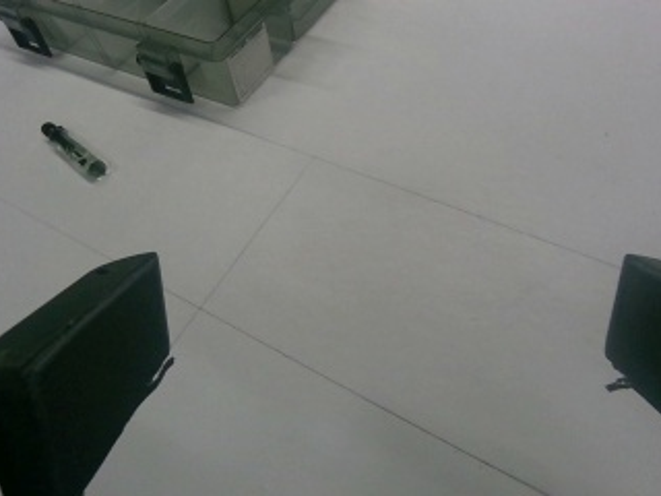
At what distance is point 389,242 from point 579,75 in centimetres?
15.0

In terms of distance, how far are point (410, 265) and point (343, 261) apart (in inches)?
1.10

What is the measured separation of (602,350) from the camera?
162 millimetres

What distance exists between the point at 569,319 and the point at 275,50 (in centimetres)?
20.6

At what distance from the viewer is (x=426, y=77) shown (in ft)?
0.82

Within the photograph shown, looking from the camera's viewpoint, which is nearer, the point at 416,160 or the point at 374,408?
the point at 374,408

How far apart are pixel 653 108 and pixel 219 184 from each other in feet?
0.73

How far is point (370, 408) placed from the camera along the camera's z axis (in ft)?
0.53

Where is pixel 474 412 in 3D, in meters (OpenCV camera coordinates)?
(0.050, 0.058, 0.156)

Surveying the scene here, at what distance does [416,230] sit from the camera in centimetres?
19.7

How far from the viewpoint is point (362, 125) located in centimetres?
23.4

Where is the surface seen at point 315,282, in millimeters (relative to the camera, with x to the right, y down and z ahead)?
(-6, 14, 189)

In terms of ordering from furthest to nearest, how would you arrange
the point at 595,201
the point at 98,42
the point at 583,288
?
the point at 98,42, the point at 595,201, the point at 583,288

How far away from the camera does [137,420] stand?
0.17 metres

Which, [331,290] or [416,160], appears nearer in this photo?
[331,290]

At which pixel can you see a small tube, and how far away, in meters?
(75, 151), 0.239 meters

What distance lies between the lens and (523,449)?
148mm

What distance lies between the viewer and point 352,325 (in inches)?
6.97
